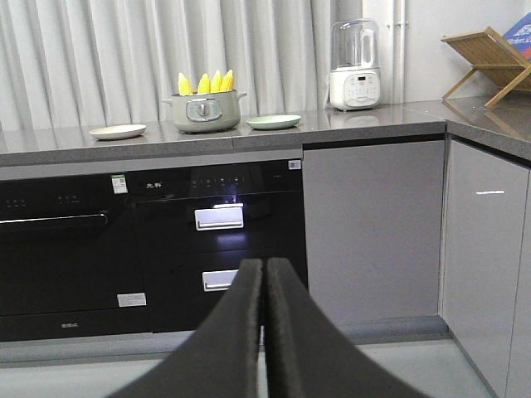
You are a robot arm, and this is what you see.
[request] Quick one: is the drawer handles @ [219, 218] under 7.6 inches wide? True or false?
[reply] true
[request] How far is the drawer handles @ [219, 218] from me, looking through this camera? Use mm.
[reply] ~1411 millimetres
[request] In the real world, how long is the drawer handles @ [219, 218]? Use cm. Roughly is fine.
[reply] ~16 centimetres
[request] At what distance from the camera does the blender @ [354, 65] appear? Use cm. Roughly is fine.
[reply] ~174 centimetres
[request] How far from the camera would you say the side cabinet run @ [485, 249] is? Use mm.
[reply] ~1141 millimetres
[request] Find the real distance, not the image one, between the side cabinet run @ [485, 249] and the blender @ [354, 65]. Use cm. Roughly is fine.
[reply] ~94 centimetres
